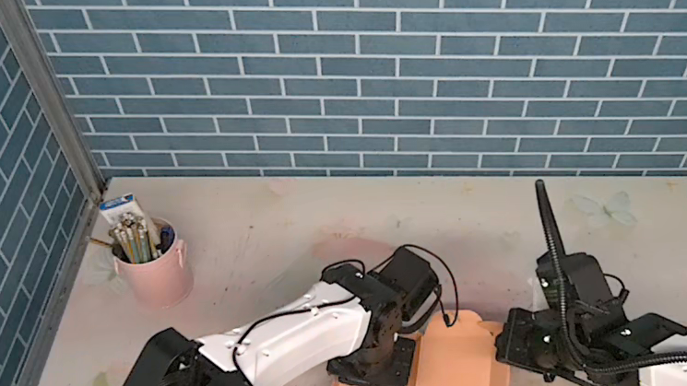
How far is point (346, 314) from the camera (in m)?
0.634
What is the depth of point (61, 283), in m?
1.155
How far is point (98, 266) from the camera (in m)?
1.123
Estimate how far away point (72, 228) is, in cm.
121.6
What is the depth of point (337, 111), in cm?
114.7
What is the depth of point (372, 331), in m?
0.677
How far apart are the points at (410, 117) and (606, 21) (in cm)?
34.2
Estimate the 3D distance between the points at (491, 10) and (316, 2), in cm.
25.8
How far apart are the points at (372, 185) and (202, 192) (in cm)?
30.6
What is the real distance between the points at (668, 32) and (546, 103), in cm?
21.1
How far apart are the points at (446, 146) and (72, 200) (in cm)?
67.4
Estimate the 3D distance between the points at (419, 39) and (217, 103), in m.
0.359
